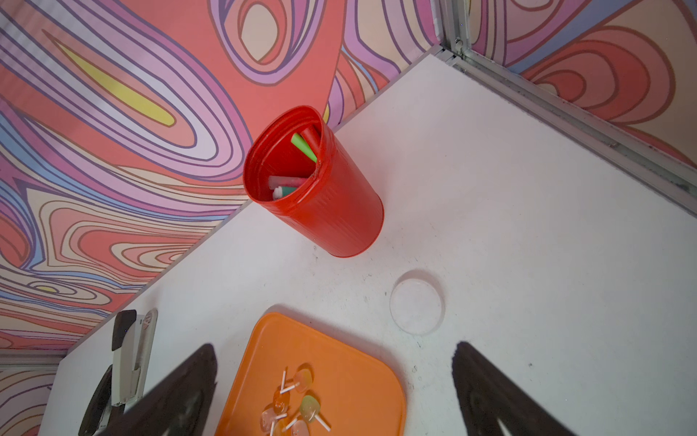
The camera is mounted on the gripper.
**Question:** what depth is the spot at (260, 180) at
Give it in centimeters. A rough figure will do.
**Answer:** 28

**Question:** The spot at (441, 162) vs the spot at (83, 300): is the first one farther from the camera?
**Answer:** No

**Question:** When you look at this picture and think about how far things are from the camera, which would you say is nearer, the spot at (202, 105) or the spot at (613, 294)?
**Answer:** spot at (613, 294)

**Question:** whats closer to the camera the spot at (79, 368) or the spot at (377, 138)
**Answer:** spot at (377, 138)

